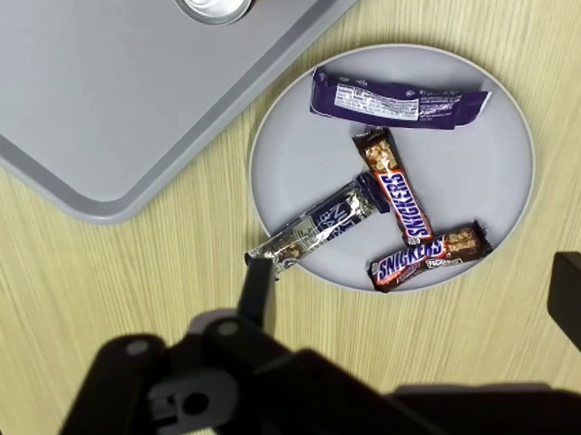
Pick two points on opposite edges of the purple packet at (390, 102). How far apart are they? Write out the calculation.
Physical size ≈ 14.4 cm
Edge pixels: (312, 92), (478, 115)
Apparent size = sqrt((478 - 312)^2 + (115 - 92)^2) = 168 px
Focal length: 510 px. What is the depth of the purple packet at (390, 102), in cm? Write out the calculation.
Distance = focal length * physical size / apparent size = 510 * 14.4 / 168 = 43.7 cm
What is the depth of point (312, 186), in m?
0.501
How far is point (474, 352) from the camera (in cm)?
61.7
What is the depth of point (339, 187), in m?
0.500
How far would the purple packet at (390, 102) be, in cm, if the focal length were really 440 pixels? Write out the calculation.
Distance = focal length * physical size / apparent size = 440 * 14.4 / 168 = 37.7 cm
